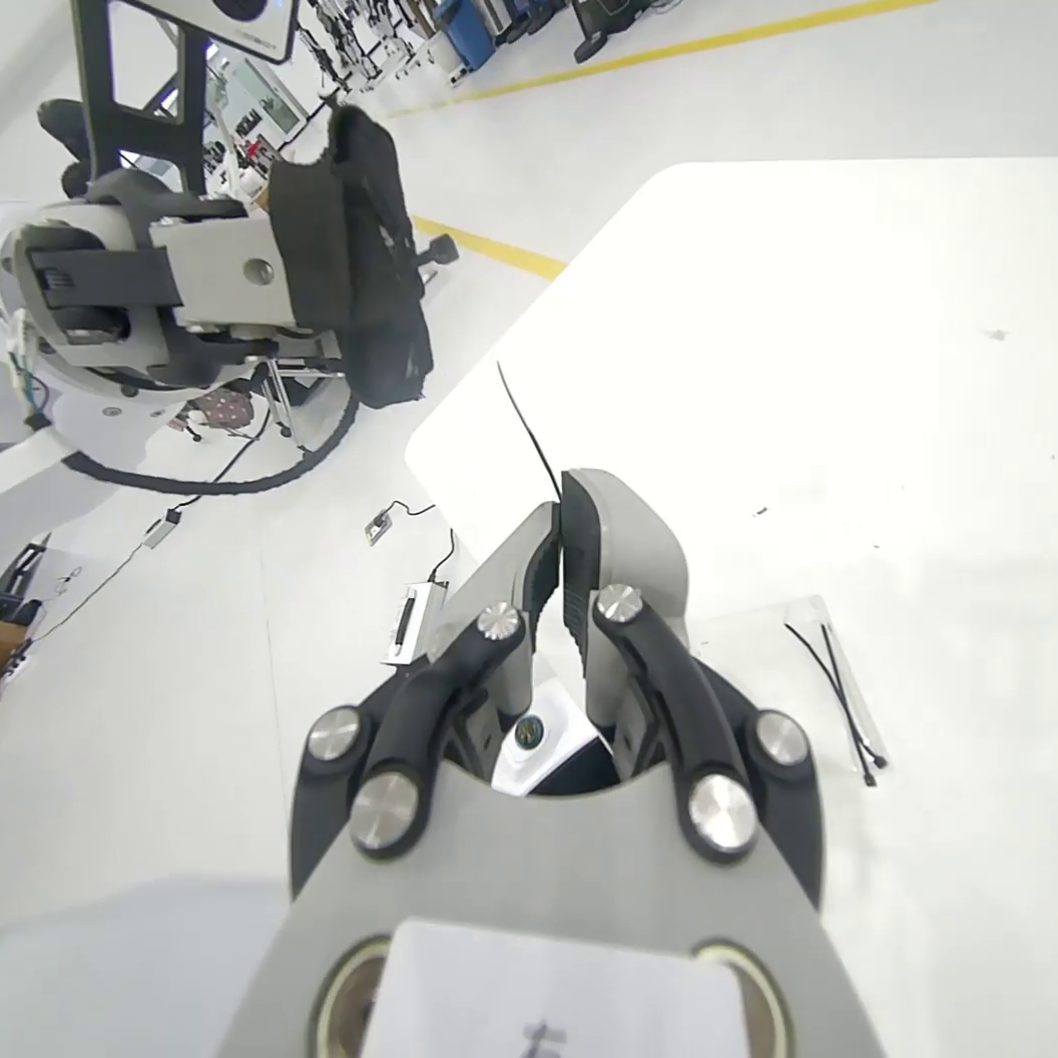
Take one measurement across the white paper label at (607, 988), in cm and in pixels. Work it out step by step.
Physical size ≈ 3.7 cm
Endpoints: (380, 988), (741, 988)
Size in pixels = 741 - 380 = 361 px
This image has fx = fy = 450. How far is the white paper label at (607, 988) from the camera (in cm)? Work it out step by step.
Distance from the camera = focal length · physical size / size in pixels = 450 · 3.7 / 361 = 4.6 cm
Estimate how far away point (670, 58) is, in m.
2.470
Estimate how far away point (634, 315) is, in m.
0.544
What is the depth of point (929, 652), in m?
0.262
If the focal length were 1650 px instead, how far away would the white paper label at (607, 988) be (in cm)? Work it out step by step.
Distance from the camera = focal length · physical size / size in pixels = 1650 · 3.7 / 361 = 16.9 cm
